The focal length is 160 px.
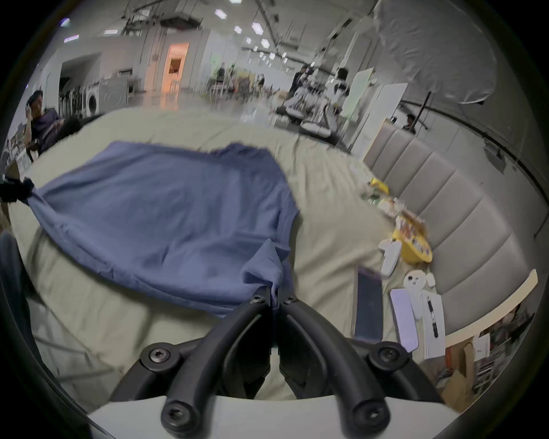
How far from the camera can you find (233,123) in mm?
742

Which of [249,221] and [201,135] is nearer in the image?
[249,221]

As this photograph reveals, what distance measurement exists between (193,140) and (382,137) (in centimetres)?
102.5

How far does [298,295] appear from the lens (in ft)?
0.776

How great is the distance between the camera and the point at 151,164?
32.1 cm

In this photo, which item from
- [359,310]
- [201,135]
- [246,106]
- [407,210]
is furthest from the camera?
[246,106]

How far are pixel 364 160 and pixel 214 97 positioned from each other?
5.285 metres

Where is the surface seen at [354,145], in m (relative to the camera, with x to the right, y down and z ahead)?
(1.637, -1.534, 2.859)

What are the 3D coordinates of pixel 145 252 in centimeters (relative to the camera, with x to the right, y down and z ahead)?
(-18.7, 4.7, 18.5)

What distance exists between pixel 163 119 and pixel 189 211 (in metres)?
0.707

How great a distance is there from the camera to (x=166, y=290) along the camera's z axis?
0.523 ft

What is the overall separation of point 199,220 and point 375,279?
14.86 inches

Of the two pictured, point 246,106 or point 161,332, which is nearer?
point 161,332

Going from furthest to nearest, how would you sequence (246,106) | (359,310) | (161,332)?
(246,106)
(359,310)
(161,332)

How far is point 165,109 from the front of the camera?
72.3 cm

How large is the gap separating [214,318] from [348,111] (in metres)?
3.902

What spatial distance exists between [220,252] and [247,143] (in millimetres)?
495

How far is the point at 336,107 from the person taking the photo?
207.7 cm

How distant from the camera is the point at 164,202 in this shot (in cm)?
26.2

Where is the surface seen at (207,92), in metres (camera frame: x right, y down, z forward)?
(-2.467, -4.655, 4.406)

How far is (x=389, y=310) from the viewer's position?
9.94 inches

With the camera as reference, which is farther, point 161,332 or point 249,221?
point 249,221

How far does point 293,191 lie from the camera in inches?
17.01
